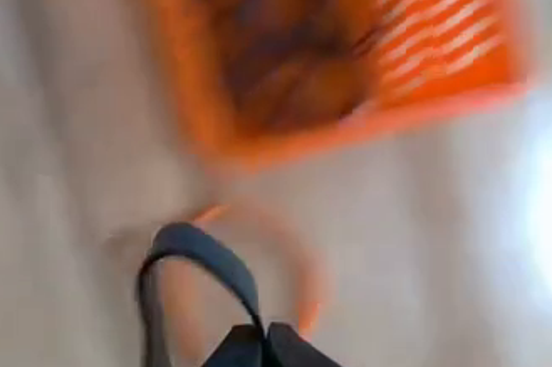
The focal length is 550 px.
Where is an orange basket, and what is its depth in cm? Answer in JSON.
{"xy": [418, 5], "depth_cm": 19.6}
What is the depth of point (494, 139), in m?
0.239
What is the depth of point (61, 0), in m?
0.187
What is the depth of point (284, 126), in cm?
20.4
